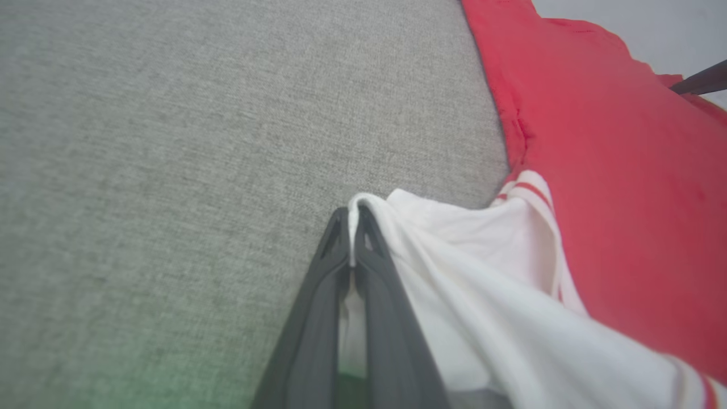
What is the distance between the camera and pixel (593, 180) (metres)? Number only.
0.139
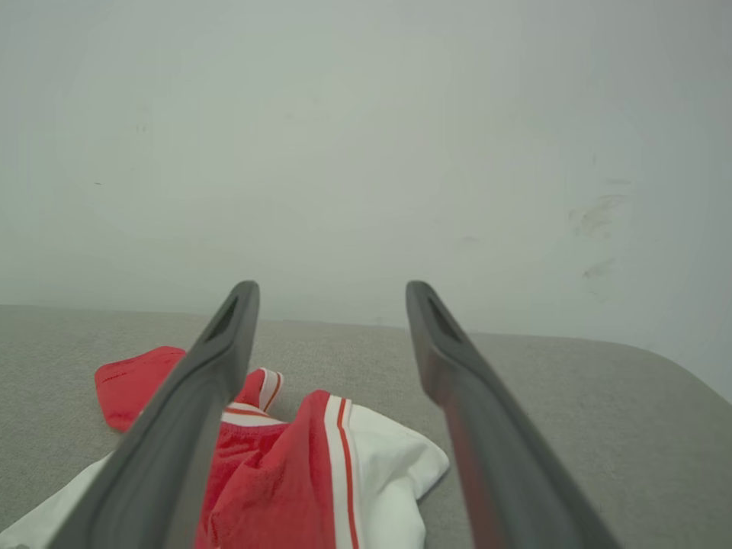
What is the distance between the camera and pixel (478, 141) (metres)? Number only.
0.568
